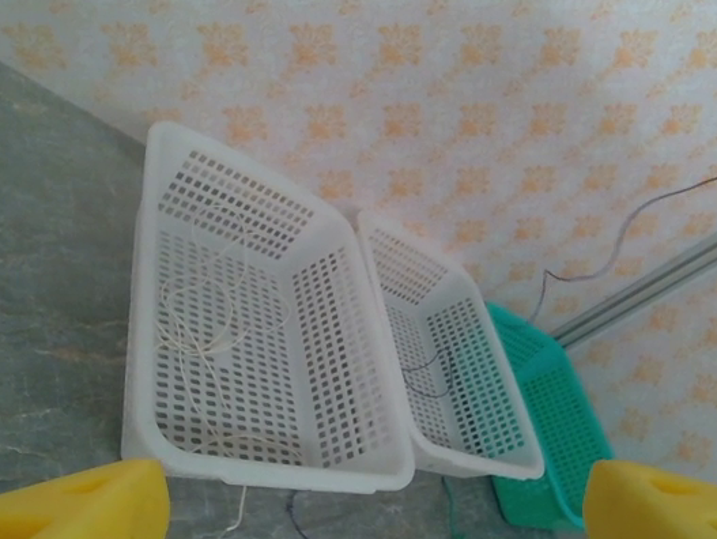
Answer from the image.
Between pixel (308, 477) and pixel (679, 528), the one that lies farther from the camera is pixel (308, 477).
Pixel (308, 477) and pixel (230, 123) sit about 17 in from each other.
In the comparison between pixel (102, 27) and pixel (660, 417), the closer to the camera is pixel (102, 27).
